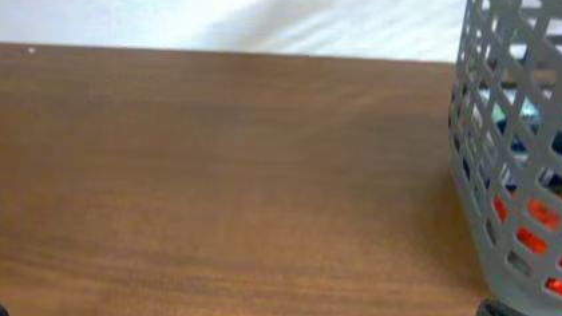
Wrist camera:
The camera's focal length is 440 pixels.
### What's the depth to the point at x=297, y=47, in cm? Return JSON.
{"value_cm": 63.5}

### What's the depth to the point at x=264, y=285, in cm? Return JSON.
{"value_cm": 31.7}

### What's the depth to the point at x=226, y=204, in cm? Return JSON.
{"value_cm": 38.6}

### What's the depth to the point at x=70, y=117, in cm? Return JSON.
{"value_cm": 49.8}

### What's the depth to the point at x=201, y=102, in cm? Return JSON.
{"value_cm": 52.7}

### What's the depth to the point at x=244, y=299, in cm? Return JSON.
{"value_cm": 30.8}

